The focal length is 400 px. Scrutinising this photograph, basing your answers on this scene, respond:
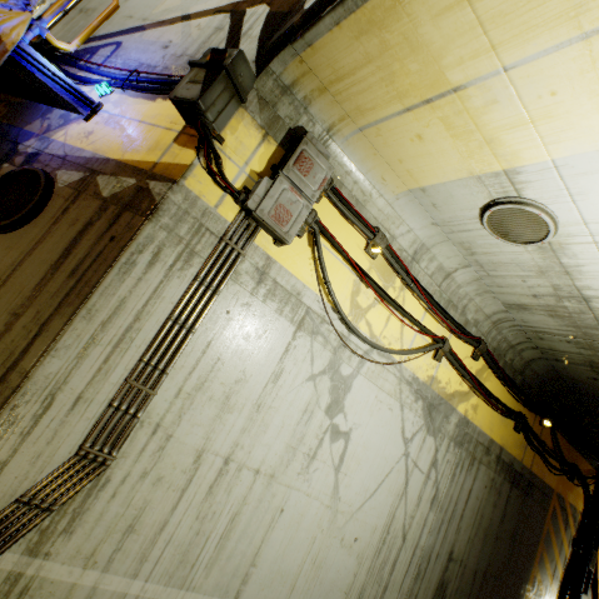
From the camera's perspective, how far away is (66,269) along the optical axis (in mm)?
3739

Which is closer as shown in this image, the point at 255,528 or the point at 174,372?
the point at 174,372

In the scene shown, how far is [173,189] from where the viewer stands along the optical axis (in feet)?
12.6

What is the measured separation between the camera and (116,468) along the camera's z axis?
376 centimetres

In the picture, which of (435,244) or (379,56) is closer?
(379,56)

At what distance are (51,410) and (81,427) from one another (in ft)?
0.93

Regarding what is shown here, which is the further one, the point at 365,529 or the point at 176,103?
the point at 365,529

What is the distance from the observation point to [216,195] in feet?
13.4

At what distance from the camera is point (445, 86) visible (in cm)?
354

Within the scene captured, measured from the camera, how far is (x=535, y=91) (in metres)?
3.17

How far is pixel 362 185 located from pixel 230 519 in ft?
13.7

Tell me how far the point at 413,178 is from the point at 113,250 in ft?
11.5

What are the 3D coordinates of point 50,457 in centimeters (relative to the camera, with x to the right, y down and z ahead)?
(-206, 129, 346)

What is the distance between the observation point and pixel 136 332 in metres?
3.76

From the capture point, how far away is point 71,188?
13.8ft

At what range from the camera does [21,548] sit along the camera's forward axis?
11.2 ft

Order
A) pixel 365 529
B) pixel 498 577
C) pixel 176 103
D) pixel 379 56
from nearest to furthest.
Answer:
pixel 379 56 < pixel 176 103 < pixel 365 529 < pixel 498 577

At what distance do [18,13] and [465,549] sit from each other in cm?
979

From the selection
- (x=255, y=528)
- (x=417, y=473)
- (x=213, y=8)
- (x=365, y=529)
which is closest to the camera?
(x=255, y=528)

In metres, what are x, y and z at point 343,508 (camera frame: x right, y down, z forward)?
(0.58, 2.70, 5.34)

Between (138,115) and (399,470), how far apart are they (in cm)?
580

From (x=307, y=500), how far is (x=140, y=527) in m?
1.94

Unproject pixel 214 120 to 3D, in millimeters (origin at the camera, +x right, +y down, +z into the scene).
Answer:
(-849, -1804, 3955)
